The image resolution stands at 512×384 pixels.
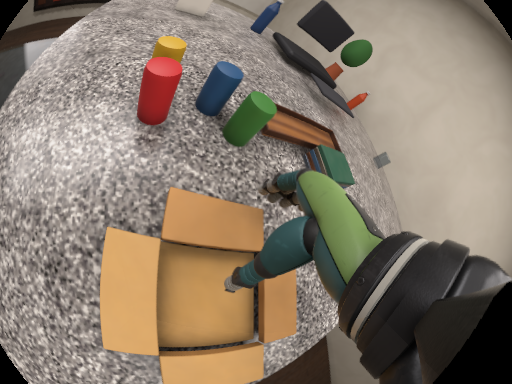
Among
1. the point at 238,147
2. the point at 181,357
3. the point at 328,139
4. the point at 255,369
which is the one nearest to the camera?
the point at 181,357

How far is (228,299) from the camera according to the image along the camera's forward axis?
19.8cm

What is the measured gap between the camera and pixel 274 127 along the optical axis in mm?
378

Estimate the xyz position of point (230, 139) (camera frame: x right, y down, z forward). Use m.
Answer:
(-0.043, -0.088, 0.291)

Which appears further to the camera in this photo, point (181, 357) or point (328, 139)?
point (328, 139)

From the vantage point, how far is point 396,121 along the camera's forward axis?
1.086 m

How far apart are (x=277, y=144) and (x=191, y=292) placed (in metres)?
0.320

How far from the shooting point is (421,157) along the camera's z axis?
3.085 ft

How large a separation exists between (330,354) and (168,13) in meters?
3.049

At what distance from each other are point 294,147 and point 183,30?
503 millimetres

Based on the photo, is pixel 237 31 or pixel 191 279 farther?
pixel 237 31

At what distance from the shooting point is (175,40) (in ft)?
0.617

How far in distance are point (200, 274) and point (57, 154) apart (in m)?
0.251

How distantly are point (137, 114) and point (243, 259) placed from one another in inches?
10.35

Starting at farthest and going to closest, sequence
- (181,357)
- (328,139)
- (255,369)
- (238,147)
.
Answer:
(328,139) > (238,147) > (255,369) > (181,357)

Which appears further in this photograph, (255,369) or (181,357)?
(255,369)

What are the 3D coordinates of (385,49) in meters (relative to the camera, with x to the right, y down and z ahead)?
(1.241, -1.366, 1.002)

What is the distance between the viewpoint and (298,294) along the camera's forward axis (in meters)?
0.266

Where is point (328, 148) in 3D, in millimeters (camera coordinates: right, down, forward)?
(169, -101, 386)

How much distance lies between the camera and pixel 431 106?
80.2 cm

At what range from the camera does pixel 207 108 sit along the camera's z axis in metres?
0.277

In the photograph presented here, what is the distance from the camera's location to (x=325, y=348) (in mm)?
1426

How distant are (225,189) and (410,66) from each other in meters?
1.859
